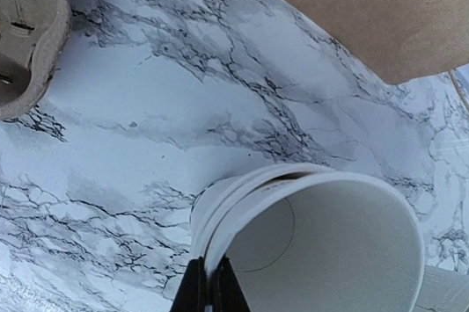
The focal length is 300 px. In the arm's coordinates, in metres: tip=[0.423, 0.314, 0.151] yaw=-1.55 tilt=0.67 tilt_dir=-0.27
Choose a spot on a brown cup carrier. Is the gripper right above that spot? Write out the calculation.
Brown cup carrier: pixel (3, 27)
Going straight down, the gripper lands at: (167, 216)
Gap right in the image ≈ -0.140 m
Gap up in the image ≈ 0.144 m
Image right, in the arm's axes = (cos(yaw), sin(yaw)) = (cos(-1.55), sin(-1.55)) = (0.021, -1.000)
Image up, in the arm's axes = (-sin(yaw), cos(yaw)) = (1.000, 0.021)
Move = gap right × image right + gap up × image up = -0.140 × (0.021, -1.000) + 0.144 × (1.000, 0.021) = (0.141, 0.143) m
Goal = tip + move = (0.423, 0.314) + (0.141, 0.143) = (0.564, 0.457) m
Distance to move = √(0.141² + 0.143²) = 0.201 m
Lined up (within 0.02 m)? 0.201 ≥ 0.02, so no
